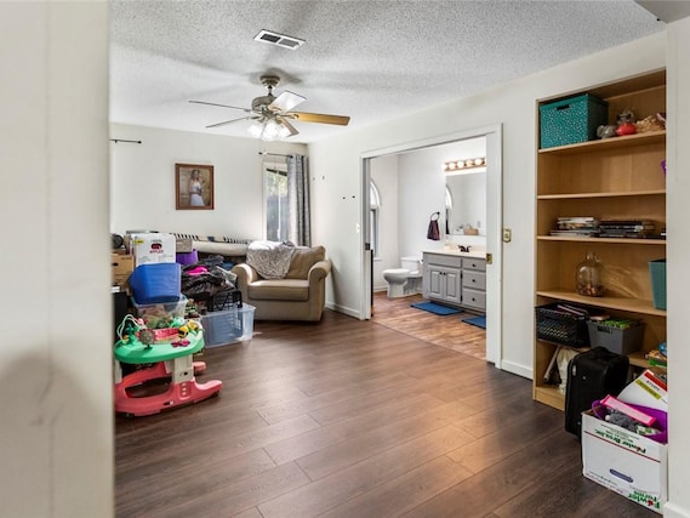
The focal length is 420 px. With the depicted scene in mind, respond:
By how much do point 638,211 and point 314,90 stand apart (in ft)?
8.22

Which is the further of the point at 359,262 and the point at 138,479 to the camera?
the point at 359,262

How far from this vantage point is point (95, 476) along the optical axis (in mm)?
511

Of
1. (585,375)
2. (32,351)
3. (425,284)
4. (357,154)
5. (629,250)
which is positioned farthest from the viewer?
(425,284)

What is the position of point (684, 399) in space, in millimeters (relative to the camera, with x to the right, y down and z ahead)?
(1301, 540, 1672)

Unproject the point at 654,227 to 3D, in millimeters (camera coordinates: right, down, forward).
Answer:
(1825, -187, 2569)

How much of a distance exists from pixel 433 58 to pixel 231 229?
3.56 meters

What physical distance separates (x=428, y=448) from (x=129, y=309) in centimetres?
235

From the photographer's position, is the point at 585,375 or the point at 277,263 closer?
the point at 585,375

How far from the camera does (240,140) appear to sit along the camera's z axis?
18.2 ft

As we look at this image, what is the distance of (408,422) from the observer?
100 inches

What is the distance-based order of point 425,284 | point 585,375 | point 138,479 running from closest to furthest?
point 138,479
point 585,375
point 425,284

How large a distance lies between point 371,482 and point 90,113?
195cm

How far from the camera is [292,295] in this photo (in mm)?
4808

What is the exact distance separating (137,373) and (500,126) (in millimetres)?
3344

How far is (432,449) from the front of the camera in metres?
2.25

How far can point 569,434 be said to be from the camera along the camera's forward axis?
2419mm

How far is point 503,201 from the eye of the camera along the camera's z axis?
3404 millimetres

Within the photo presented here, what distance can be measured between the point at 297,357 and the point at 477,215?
3.57 metres

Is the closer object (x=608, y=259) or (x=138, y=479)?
(x=138, y=479)

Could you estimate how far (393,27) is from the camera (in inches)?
93.7

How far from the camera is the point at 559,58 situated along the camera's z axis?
9.49ft

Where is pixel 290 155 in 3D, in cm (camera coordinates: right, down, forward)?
(-76, -143, 583)
